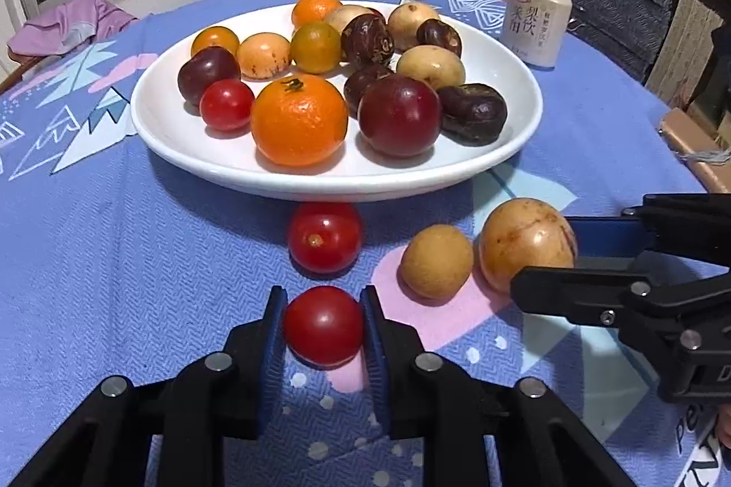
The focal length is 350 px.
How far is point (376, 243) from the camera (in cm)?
14.9
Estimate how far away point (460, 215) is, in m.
0.157
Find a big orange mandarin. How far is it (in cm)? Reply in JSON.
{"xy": [300, 115], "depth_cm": 13.8}
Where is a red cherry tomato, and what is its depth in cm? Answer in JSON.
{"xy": [322, 322], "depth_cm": 10.4}
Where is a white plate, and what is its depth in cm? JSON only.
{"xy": [235, 170], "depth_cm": 12.1}
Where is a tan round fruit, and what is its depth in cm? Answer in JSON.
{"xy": [524, 231], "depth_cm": 11.1}
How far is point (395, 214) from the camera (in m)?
0.158
